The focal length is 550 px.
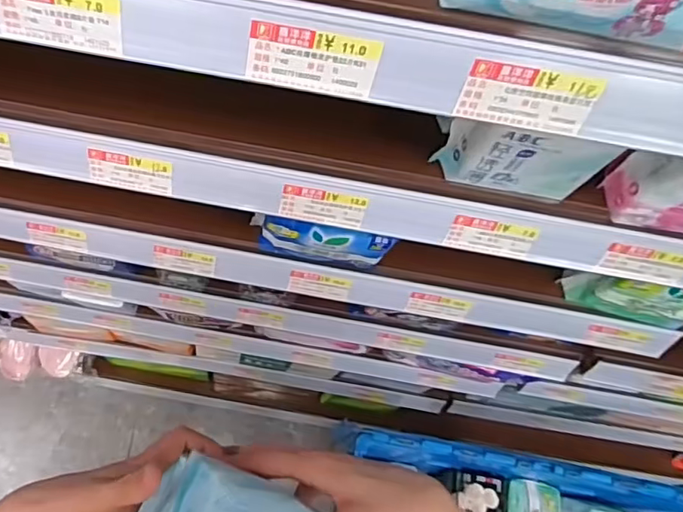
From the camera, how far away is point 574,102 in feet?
0.98

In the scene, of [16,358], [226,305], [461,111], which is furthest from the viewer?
[16,358]

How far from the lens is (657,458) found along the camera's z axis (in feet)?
5.11

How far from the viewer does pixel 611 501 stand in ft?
3.33

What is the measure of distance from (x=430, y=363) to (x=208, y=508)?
1.831 feet

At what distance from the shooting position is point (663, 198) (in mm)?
403

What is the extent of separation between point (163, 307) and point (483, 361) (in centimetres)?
44.4

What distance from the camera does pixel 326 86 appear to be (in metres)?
0.29

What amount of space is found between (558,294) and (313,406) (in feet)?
3.32

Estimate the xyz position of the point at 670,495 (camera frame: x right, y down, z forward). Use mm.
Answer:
(491, 371, 929)

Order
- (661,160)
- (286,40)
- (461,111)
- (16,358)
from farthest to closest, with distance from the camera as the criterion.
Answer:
(16,358), (661,160), (461,111), (286,40)

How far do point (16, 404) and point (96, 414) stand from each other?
22.9cm

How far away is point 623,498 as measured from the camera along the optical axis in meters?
1.00

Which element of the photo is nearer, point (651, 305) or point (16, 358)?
point (651, 305)

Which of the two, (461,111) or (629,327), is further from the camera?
(629,327)

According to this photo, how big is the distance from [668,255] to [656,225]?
3.6 cm

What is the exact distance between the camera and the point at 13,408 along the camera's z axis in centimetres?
143.4

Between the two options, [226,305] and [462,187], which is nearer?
[462,187]

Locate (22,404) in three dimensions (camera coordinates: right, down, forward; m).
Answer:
(-0.925, 0.434, 1.440)

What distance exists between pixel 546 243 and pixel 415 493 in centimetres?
21.0

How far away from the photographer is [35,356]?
1.32 meters

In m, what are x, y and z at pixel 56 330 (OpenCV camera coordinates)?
(-0.591, 0.157, 1.049)

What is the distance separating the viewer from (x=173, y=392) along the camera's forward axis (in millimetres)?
1489
